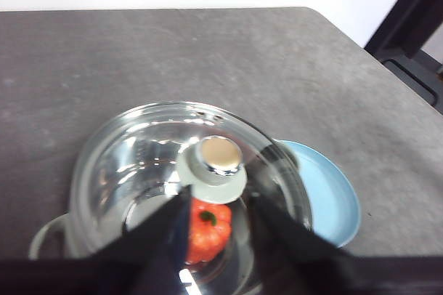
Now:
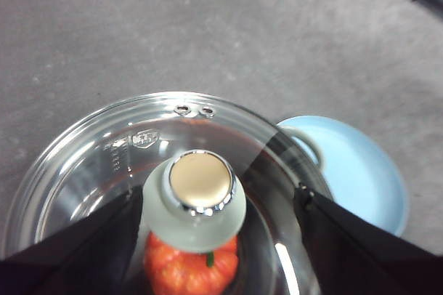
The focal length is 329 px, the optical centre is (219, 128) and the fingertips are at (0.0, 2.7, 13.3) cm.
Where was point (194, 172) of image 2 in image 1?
[217, 148]
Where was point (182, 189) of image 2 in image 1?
[208, 158]
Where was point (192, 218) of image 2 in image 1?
[211, 178]
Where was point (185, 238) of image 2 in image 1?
[203, 194]
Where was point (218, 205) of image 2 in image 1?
[229, 171]
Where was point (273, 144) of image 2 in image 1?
[266, 153]
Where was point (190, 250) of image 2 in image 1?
[207, 201]
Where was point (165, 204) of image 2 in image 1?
[192, 169]
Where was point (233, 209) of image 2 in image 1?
[236, 180]
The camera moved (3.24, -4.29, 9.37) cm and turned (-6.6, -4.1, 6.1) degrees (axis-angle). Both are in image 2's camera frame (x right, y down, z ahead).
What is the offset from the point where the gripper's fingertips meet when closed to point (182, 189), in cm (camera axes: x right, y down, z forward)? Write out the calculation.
Same point in image 1: (208, 158)
Lens distortion: small
With the camera's turn undone = (208, 158) rotated by (6.6, 4.1, -6.1) degrees = (233, 120)
Shift in y = 120 − 189 = -69 px
Pixels from centre = 120 − 128 = -8 px
Depth = (focal length × move down − pixels from centre × move ahead) / shift = (329 × (-4.29) − (-8) × 9.37) / (-69) = (-1411.41 − (-74.96)) / (-69) = -1336.45 / (-69) = 19.4 cm
Right of the camera = (x − centre x) × depth / focal length = (182 − 219) × 19.4 / 329 = -2.2 cm
Down from the camera = (y − centre y) × depth / focal length = (189 − 128) × 19.4 / 329 = 3.6 cm
From the fingertips = (right, down, depth) − fingertips = (-2.2, 3.6, 19.4) − (0.0, 2.7, 13.3) = (-2.2, 0.9, 6.1) cm
Between the fingers? no
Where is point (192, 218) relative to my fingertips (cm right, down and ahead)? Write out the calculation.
Same point in image 1: (211, 178)
Lens distortion: small
With the camera's turn undone = (211, 178) rotated by (6.6, 4.1, -6.1) degrees = (238, 139)
Shift in y = 139 − 218 = -79 px
Pixels from centre = 139 − 128 = 11 px
Depth = (focal length × move down − pixels from centre × move ahead) / shift = (329 × (-4.29) − 11 × 9.37) / (-79) = (-1411.41 − 103.07) / (-79) = -1514.48 / (-79) = 19.2 cm
Right of the camera = (x − centre x) × depth / focal length = (192 − 219) × 19.2 / 329 = -1.6 cm
Down from the camera = (y − centre y) × depth / focal length = (218 − 128) × 19.2 / 329 = 5.3 cm
From the fingertips = (right, down, depth) − fingertips = (-1.6, 5.3, 19.2) − (0.0, 2.7, 13.3) = (-1.6, 2.6, 5.9) cm
Between the fingers? no
